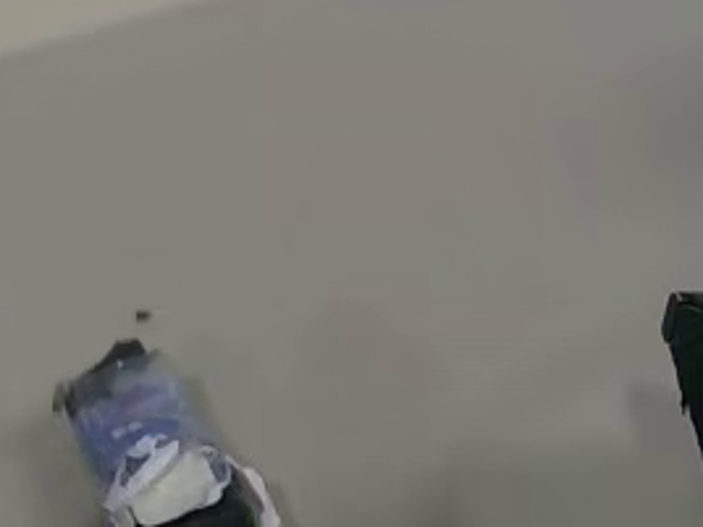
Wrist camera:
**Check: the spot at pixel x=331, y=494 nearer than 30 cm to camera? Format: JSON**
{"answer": true}

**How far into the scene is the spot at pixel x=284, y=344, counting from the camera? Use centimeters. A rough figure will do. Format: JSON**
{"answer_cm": 16}

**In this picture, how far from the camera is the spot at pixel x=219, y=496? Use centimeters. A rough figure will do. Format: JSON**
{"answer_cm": 12}

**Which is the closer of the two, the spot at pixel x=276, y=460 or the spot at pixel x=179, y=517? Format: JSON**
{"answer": "spot at pixel x=179, y=517"}

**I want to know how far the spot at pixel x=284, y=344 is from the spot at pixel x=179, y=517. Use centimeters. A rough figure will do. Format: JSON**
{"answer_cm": 4}

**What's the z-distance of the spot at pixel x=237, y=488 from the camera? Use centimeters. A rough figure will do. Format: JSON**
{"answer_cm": 13}

